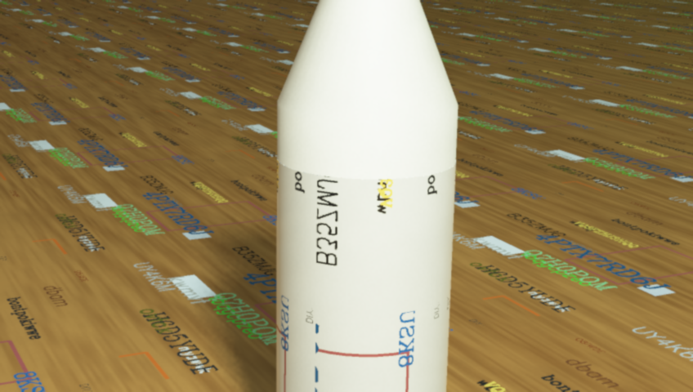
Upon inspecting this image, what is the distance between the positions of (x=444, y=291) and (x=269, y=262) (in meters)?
0.233

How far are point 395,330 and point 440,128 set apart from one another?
0.059 m

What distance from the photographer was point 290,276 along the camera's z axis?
332 mm

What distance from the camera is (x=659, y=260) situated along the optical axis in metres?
0.575

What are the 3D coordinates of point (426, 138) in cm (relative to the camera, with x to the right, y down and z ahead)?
(2.2, -1.6, 31.6)

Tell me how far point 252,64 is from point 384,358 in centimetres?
92.5

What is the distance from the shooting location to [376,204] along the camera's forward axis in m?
0.315

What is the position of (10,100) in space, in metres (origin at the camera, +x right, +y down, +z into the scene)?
(-0.289, -0.082, 0.983)

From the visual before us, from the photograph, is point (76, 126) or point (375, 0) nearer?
point (375, 0)

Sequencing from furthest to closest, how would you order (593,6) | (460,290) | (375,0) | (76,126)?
(593,6), (76,126), (460,290), (375,0)

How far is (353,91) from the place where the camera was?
0.310 m

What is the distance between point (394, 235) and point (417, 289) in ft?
0.061

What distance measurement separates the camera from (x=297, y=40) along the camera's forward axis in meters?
1.437

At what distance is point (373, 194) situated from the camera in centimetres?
31.4

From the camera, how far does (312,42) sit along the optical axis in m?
0.320

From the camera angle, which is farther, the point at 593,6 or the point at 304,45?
the point at 593,6

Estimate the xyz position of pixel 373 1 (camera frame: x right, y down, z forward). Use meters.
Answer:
(0.007, -0.053, 0.313)

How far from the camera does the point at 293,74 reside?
0.325 metres

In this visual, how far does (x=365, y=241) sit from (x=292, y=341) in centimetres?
4.1

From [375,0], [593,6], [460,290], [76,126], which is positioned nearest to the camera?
[375,0]

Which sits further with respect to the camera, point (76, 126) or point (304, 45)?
point (76, 126)

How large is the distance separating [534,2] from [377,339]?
1801 mm

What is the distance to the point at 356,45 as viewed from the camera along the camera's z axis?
1.023 ft
